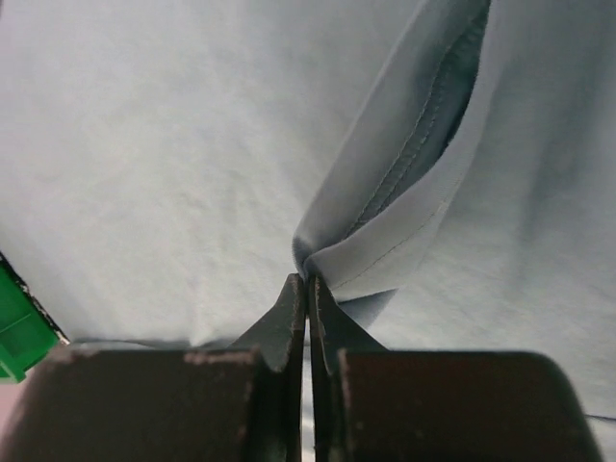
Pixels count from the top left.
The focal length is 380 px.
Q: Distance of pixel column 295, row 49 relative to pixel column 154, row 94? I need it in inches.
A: 3.6 inches
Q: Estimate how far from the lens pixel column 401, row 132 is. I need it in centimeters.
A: 14.0 centimeters
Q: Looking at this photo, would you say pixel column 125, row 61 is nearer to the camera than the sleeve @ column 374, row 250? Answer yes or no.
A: No
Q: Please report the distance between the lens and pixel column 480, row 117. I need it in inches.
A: 4.9 inches
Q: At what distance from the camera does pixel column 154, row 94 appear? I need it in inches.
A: 7.7 inches
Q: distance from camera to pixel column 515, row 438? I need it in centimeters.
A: 3.0 centimeters
